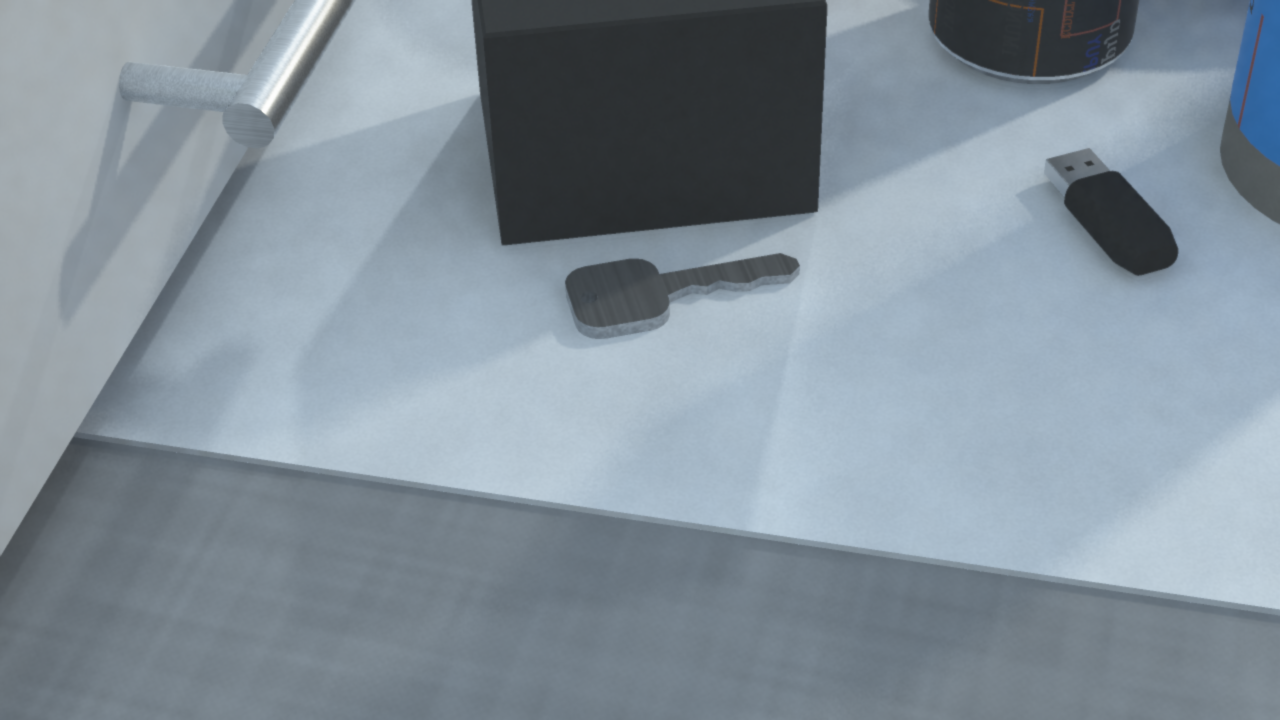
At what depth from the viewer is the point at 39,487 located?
1.314 feet

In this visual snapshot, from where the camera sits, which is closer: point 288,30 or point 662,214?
point 288,30

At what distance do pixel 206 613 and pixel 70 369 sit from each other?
0.187 ft

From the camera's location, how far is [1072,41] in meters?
0.51

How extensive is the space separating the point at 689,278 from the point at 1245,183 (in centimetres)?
13.5

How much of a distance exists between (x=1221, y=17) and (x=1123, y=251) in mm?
113

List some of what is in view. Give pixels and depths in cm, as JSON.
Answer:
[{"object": "plug", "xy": [1113, 212], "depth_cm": 46.5}]

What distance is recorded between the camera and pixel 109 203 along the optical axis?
0.41 m

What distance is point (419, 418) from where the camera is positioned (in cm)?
43.3

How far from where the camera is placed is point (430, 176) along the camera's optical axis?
49.5 centimetres

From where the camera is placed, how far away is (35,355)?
39.2 centimetres

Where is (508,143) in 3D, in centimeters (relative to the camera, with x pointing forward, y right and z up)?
(45.4, -2.9, 4.8)

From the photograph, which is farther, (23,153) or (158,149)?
(158,149)

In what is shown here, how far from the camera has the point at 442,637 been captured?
0.39 m

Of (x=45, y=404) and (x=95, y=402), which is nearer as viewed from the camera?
(x=45, y=404)

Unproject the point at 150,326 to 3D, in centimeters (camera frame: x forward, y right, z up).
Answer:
(45.7, -11.0, 0.8)

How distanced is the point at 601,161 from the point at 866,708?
5.83 inches

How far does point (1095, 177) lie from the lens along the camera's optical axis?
1.557 ft
